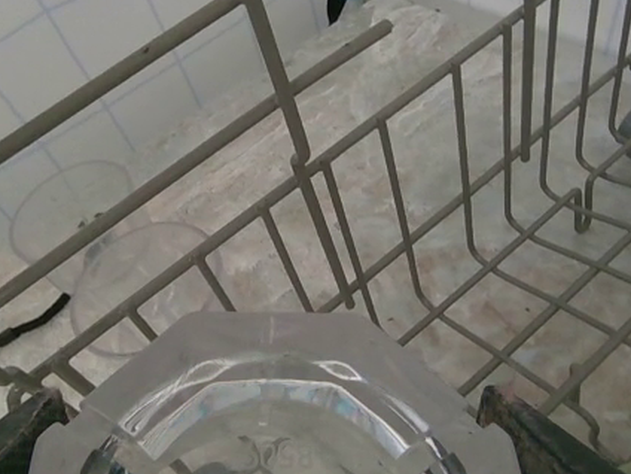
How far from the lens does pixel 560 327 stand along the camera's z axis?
329 mm

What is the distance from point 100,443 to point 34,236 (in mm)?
331

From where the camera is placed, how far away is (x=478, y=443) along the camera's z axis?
8.0cm

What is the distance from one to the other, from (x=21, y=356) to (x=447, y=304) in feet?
0.958

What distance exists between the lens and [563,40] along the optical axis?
488 millimetres

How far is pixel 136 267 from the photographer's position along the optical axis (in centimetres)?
42.5

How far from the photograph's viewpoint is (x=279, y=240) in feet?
0.751

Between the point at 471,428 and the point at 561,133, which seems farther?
the point at 561,133

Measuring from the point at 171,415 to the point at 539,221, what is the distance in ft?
0.980

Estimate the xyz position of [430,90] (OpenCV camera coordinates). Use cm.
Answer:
(9.3, -12.0, 48.0)

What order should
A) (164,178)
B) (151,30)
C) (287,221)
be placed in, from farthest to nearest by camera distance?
(151,30), (287,221), (164,178)

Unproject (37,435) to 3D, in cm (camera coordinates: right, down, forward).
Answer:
(-3.9, 2.8, 7.9)

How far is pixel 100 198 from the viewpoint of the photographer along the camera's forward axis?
0.398 m

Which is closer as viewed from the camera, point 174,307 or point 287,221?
point 174,307

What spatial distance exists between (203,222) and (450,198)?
0.182 meters

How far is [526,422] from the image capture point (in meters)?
0.081

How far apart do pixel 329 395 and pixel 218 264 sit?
0.330 meters

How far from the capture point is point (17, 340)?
1.339 feet

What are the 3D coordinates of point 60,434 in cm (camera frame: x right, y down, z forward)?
(-3.4, 2.6, 7.6)

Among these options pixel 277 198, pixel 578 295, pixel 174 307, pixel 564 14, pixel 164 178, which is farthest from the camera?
pixel 564 14

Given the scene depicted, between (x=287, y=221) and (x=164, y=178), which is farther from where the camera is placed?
(x=287, y=221)

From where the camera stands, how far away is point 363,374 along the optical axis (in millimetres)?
87

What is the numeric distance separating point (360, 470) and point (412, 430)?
12 mm
